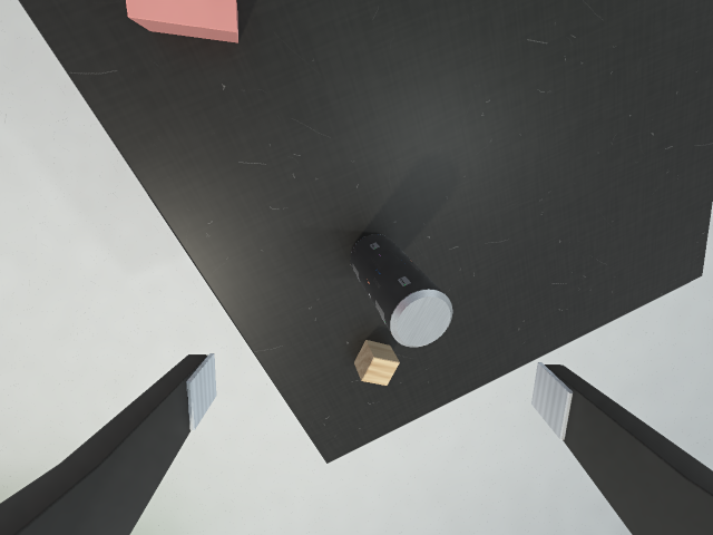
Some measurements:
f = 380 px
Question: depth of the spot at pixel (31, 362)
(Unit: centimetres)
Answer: 123.6

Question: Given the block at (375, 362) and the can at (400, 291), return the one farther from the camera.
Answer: block

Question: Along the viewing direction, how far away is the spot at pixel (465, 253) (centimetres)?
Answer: 44.0

